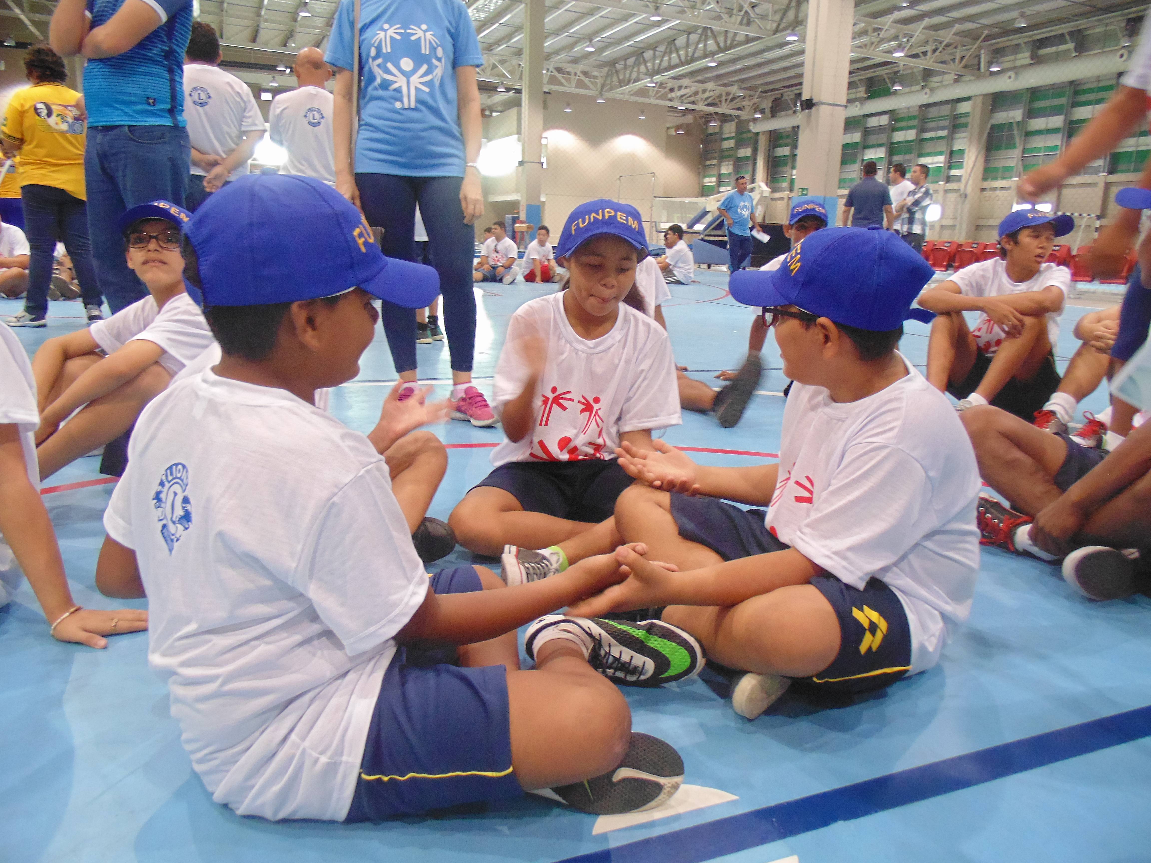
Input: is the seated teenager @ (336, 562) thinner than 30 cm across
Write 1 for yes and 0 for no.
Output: 0
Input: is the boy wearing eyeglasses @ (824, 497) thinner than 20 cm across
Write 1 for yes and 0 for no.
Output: 0
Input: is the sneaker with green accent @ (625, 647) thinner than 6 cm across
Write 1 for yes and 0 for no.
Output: 0
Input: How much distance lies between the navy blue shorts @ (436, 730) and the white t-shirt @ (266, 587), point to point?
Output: 24.0 cm
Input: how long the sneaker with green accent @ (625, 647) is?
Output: 25.4 cm
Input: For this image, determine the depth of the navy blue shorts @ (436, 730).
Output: 97.3 cm
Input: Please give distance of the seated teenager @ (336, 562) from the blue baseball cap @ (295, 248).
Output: 31.4 cm
